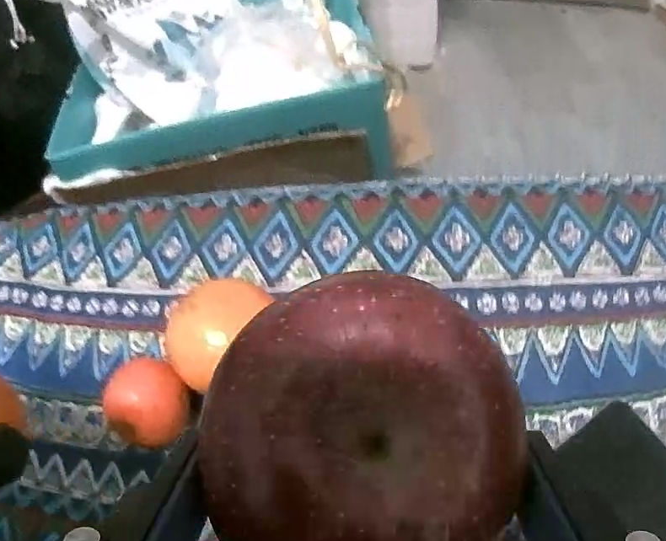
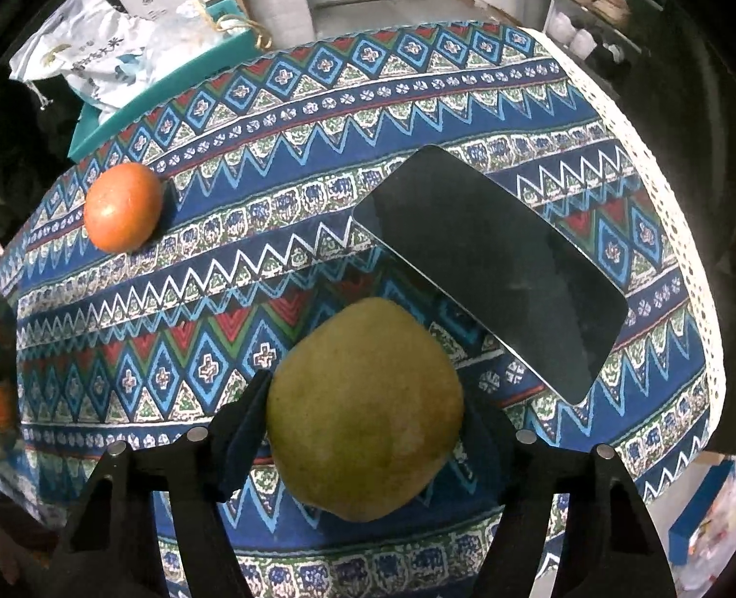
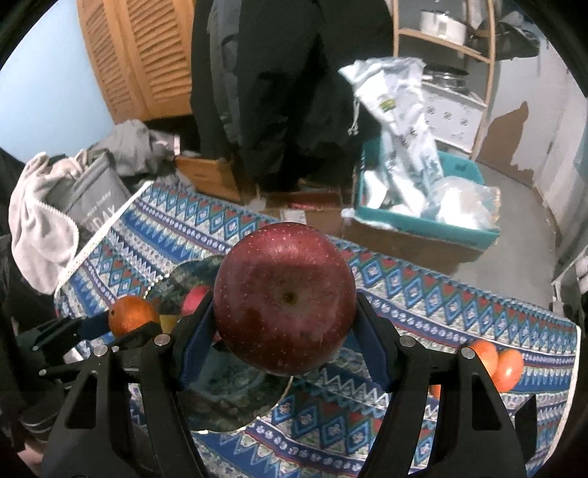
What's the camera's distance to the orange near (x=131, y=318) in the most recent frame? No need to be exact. 14 centimetres
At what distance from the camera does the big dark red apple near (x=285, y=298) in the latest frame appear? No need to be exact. 9 centimetres
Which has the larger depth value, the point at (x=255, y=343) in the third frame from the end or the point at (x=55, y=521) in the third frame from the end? the point at (x=55, y=521) in the third frame from the end
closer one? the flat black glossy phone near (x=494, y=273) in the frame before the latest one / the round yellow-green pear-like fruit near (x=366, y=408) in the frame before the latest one the round yellow-green pear-like fruit
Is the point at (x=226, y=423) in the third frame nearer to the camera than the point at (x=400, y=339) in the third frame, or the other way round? the point at (x=400, y=339) in the third frame
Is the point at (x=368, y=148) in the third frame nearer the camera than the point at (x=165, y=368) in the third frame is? no
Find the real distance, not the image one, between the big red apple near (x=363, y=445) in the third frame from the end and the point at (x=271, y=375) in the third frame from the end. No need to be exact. 2 centimetres
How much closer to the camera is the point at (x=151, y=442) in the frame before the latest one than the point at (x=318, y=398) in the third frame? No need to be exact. 7 centimetres
